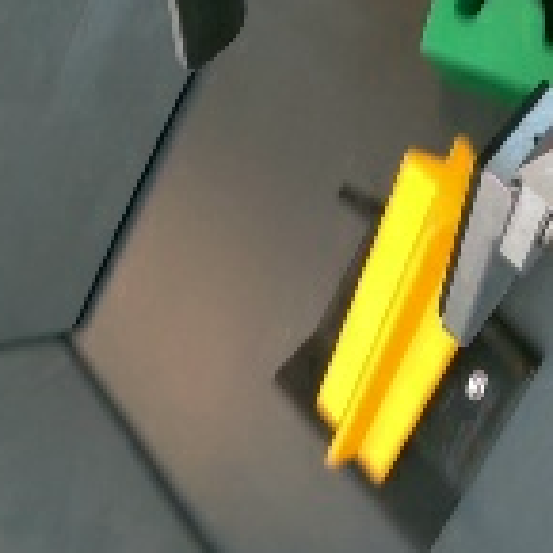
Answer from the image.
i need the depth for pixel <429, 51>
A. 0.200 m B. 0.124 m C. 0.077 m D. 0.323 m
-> D
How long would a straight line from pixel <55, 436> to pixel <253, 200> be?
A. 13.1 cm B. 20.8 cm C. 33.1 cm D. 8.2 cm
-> B
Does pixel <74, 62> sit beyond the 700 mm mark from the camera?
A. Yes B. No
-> B
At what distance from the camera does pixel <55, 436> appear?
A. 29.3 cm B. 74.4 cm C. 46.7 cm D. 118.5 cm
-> C
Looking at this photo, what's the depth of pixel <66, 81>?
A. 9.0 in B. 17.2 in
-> B
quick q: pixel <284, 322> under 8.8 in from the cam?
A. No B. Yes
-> A
